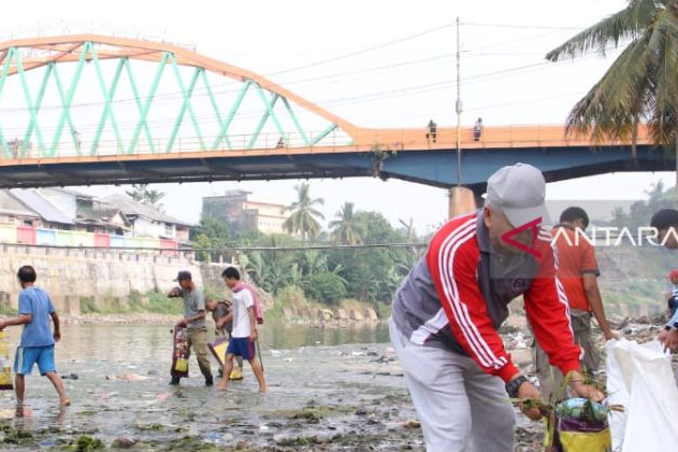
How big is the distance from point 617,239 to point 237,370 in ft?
57.3

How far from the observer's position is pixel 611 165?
125ft

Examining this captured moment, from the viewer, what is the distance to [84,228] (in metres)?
75.5

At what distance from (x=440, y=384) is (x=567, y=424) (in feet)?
1.73

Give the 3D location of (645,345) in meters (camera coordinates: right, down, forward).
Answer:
(1.05, 0.41, 3.49)

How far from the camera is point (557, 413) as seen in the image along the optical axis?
3583mm

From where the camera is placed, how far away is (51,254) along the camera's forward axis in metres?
58.4

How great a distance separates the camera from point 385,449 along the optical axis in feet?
24.2

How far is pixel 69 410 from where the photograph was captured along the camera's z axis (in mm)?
10174

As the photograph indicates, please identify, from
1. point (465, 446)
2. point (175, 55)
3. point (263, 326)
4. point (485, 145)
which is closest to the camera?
point (465, 446)

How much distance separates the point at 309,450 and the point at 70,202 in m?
74.3

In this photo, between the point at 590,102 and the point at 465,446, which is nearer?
the point at 465,446

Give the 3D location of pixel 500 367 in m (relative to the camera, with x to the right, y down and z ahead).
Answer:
(0.58, 0.51, 3.64)

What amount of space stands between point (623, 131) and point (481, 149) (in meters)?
16.3

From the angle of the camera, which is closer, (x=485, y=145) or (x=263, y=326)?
(x=485, y=145)

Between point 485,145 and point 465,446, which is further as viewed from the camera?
point 485,145

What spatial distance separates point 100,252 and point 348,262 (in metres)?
22.6

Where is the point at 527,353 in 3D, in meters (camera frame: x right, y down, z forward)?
(3.39, 2.30, 18.19)

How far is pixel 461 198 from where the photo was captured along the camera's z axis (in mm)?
39208

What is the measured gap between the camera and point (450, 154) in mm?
40753

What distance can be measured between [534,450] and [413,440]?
44.6 inches

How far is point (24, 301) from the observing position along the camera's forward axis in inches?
390

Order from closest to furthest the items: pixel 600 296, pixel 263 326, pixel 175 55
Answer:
pixel 600 296, pixel 263 326, pixel 175 55
